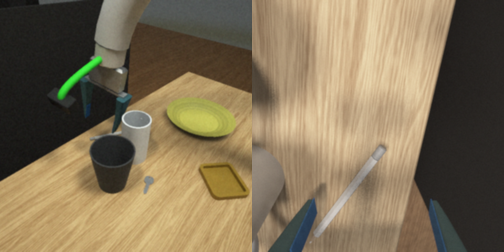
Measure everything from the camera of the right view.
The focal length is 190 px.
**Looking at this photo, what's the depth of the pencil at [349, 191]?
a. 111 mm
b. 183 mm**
b

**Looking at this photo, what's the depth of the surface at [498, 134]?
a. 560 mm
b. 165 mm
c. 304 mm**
a

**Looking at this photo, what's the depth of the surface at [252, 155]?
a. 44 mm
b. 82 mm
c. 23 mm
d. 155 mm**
d

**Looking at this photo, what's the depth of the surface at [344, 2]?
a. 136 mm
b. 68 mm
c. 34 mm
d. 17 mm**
a

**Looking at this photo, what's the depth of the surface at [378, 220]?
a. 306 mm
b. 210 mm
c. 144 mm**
b

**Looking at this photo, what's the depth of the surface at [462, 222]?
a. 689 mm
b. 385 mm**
a

